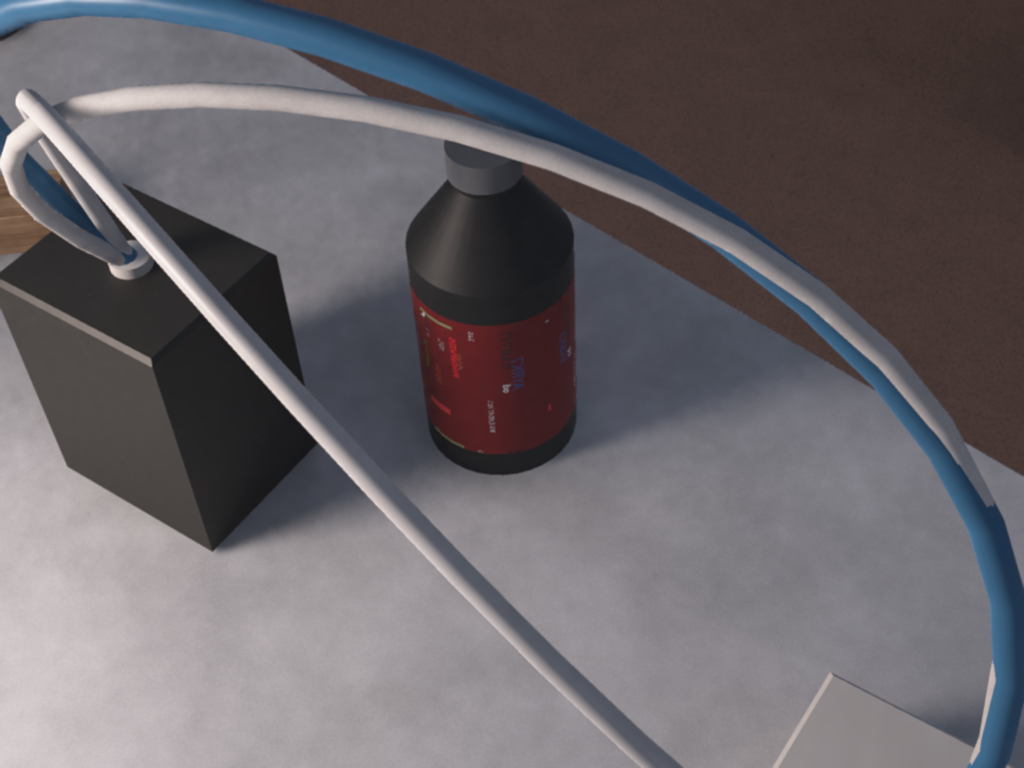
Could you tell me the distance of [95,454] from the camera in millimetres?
644

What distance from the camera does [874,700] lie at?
533 mm

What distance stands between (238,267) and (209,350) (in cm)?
3.5

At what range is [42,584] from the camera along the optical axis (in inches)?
24.96

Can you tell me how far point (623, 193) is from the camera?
39.0cm

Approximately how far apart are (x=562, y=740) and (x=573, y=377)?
16.1 centimetres

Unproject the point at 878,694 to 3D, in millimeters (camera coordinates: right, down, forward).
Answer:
(144, 122, 582)

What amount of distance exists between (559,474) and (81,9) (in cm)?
31.5

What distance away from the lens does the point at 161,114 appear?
852mm

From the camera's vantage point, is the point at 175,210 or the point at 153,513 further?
the point at 153,513

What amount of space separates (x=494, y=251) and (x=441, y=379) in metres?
0.076

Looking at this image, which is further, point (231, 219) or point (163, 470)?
point (231, 219)

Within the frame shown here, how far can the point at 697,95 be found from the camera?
1841 mm

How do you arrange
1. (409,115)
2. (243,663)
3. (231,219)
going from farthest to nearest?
1. (231,219)
2. (243,663)
3. (409,115)

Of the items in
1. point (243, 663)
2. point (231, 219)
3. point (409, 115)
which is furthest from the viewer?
point (231, 219)

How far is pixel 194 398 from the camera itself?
583 millimetres

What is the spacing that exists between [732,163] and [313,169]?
1019 mm

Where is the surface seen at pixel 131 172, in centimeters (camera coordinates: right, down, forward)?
(-21.0, -11.7, 81.8)

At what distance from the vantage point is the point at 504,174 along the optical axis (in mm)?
563

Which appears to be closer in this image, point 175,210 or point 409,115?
point 409,115

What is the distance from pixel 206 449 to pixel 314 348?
0.422ft

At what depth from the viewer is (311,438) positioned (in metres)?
0.672

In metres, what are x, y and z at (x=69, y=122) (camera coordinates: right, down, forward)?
(-0.132, -0.078, 0.442)
